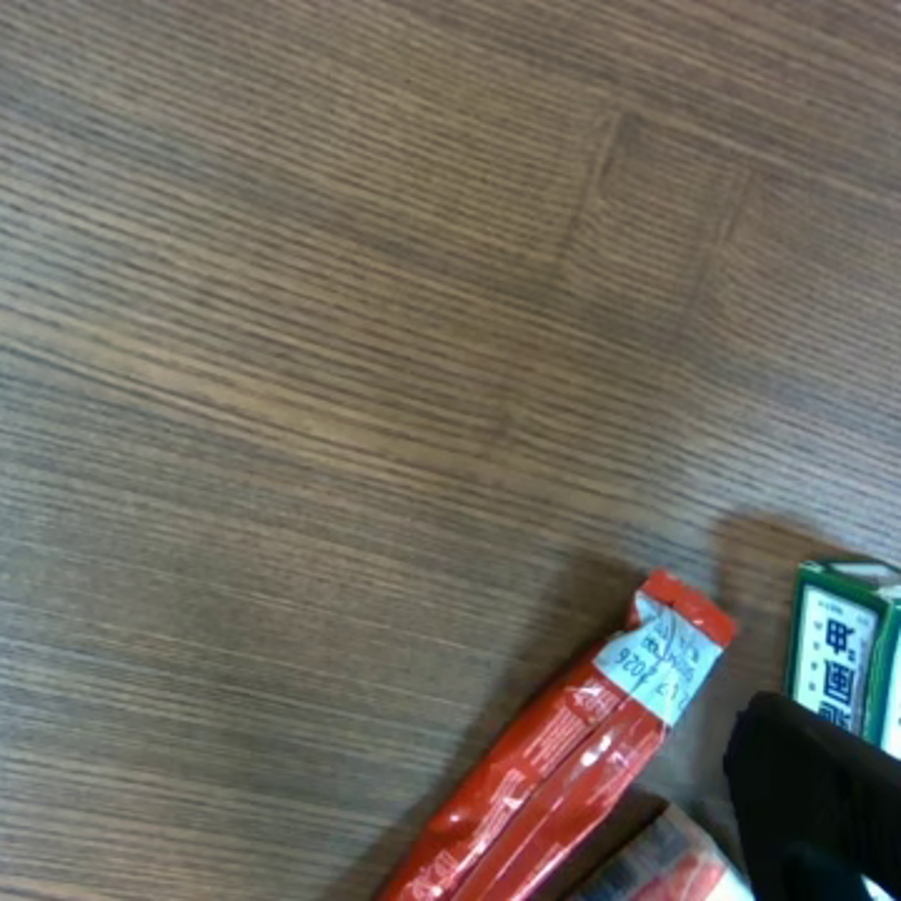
Looking at the image, is the green snack packet at 884,621 situated on the gripper's left or right?
[A] left
[B] right
[B]

Looking at the image, is the slim red packet at 539,792 situated on the gripper's left or right?
[A] right
[B] left
[A]

how much further forward from the jaw tips to the green snack packet at 884,621
[A] 173 mm
[B] 375 mm
[C] 812 mm
[D] 80 mm
[D]

How far forward must the end effector still travel before its fingertips draw even with the slim red packet at 539,792?
[A] 37 mm
[B] 70 mm
[B]

